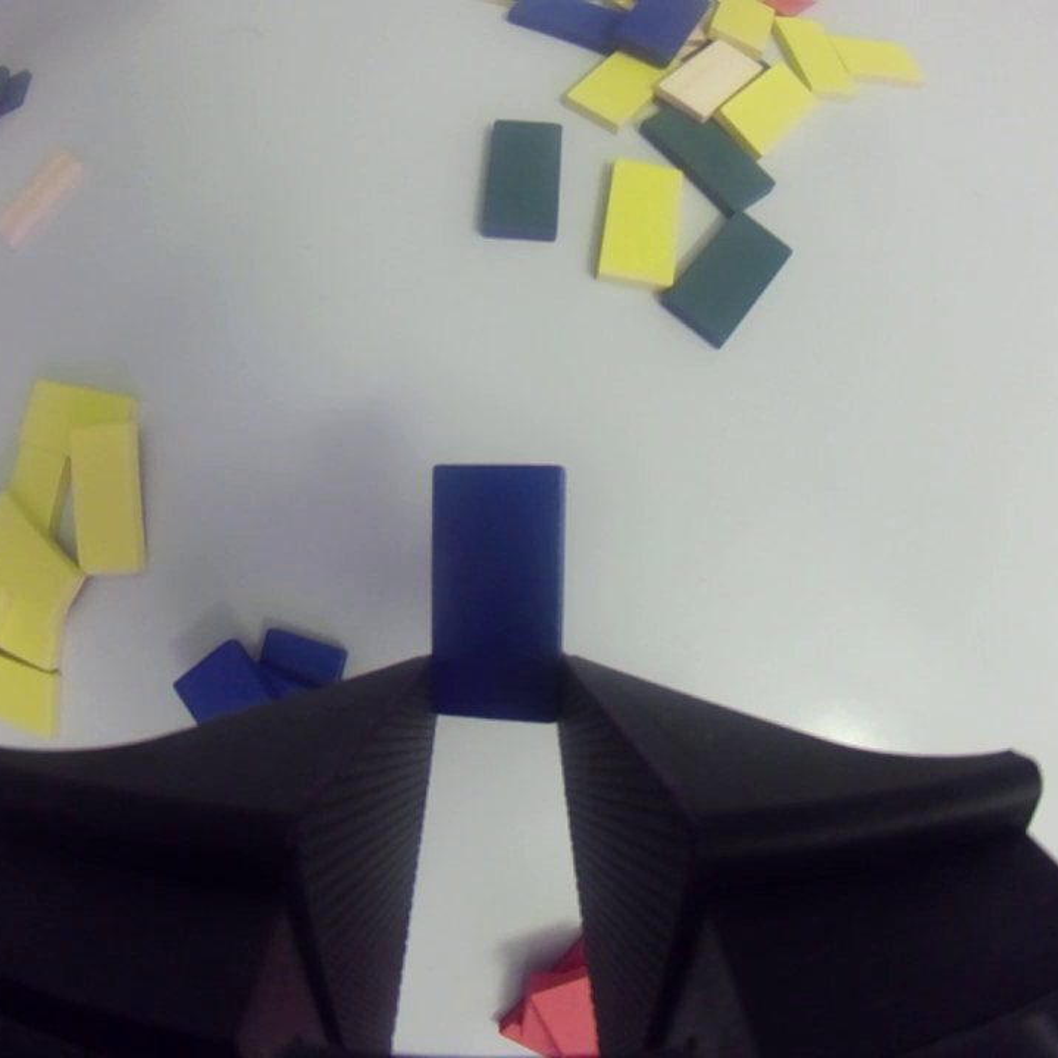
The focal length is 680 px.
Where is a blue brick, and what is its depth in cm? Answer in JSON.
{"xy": [497, 573], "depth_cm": 12.2}
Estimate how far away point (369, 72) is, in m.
0.195
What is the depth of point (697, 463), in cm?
17.3
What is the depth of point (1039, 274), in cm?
18.4
